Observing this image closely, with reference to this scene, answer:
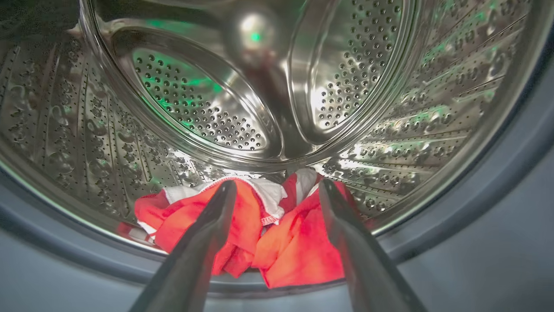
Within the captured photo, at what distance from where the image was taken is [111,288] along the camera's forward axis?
0.142 m

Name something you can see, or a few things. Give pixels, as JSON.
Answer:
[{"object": "clothes", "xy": [299, 247]}, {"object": "drum", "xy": [389, 86]}]

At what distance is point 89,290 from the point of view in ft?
0.449
